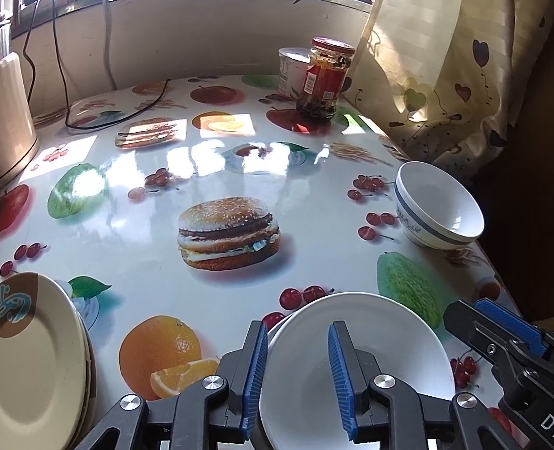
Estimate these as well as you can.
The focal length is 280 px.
Q1. Depth estimate for the spot at x=86, y=305, please. [centimeters]
A1. 17.9

Q2. What distance is the spot at x=475, y=153 from the camera at? [centimeters]
A2. 48.7

Q3. So how far away from us is the spot at x=244, y=378 in this picture? [centimeters]
A3. 7.7

Q4. Where along the depth axis is the spot at x=93, y=200, counting from the camera? [centimeters]
A4. 24.9

Q5. Checking: how far is the spot at x=110, y=144 from my camera right now? [centimeters]
A5. 31.5

Q6. Is the spot at x=250, y=408 out past 15 cm from the camera?
A6. no

Q7. distance camera the spot at x=147, y=182
[centimeters]
A7. 27.6

Q8. The spot at x=475, y=153 is how far from the spot at x=250, y=408? [centimeters]
A8. 65.2

